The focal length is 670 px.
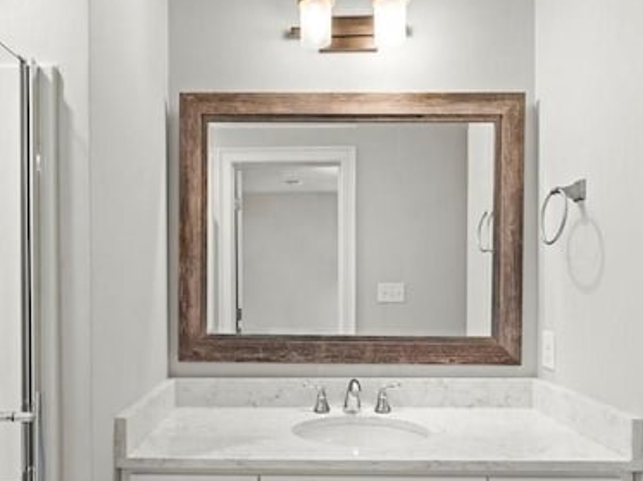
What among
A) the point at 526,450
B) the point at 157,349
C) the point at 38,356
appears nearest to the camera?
the point at 38,356

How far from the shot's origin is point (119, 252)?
1.62 metres

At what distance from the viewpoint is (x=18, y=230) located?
4.32 ft

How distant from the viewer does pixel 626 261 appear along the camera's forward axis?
167 centimetres

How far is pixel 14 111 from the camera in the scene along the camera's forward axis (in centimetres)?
133

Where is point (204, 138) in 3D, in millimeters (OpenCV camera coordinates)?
(-394, -335, 2243)

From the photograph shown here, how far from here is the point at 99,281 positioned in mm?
1459

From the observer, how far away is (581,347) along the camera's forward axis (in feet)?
6.30

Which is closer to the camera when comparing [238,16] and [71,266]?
[71,266]

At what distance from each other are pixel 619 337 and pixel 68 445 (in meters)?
1.34

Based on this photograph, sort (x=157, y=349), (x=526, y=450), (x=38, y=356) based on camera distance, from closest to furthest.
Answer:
(x=38, y=356)
(x=526, y=450)
(x=157, y=349)

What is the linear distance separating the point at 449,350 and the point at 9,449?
4.67 ft

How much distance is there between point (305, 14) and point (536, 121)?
0.83m

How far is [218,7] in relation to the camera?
2.29 metres

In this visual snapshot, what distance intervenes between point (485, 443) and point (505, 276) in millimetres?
687

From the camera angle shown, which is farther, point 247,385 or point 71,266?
point 247,385

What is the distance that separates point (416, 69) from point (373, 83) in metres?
0.15

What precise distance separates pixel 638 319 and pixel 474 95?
0.98 m

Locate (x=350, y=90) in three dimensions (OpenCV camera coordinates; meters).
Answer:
(0.09, -0.49, 2.28)

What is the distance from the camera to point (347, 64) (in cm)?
229

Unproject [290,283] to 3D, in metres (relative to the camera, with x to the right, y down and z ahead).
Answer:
(-0.11, 0.15, 2.23)

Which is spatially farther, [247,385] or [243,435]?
[247,385]

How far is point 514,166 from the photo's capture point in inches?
89.5
